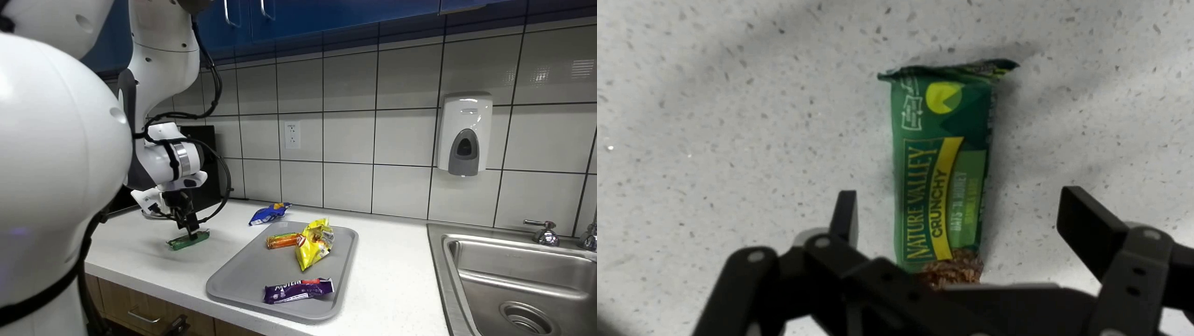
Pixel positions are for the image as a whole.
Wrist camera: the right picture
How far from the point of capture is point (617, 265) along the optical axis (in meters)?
0.186

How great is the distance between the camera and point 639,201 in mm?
171

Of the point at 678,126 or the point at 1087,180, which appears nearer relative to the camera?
the point at 678,126

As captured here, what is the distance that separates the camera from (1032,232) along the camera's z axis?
0.216 metres

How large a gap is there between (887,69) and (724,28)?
0.065m

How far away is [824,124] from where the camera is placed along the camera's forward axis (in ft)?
0.544

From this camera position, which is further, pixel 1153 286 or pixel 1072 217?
pixel 1072 217

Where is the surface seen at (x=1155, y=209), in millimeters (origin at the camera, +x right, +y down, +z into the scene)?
(150, 24, 220)

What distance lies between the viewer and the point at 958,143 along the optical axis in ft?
0.512

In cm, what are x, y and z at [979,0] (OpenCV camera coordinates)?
(3.4, -6.7, 15.0)

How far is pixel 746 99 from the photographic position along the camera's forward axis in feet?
0.508

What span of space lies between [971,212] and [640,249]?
0.534 feet

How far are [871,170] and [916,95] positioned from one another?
0.052 metres

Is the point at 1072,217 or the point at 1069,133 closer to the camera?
the point at 1072,217

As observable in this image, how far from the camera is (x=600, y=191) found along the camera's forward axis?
0.165m

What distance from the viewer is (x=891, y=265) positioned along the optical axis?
9.4 cm

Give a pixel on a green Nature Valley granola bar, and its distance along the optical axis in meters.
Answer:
(940, 170), 0.161 meters

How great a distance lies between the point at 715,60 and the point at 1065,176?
176 millimetres
